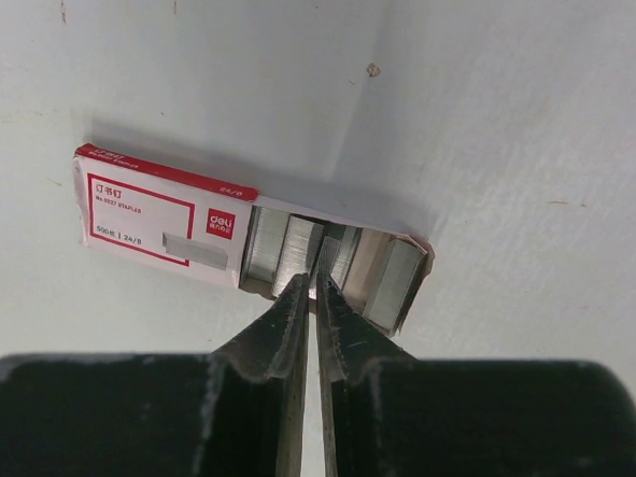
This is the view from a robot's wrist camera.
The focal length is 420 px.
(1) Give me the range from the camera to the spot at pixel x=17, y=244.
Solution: 18.3 centimeters
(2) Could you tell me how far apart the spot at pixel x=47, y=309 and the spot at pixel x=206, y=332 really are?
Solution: 8.0 centimeters
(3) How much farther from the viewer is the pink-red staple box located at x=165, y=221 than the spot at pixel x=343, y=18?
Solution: 2.6 centimeters
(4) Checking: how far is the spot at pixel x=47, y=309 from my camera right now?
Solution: 19.7 centimeters
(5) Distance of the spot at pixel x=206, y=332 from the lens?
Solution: 18.5 centimeters
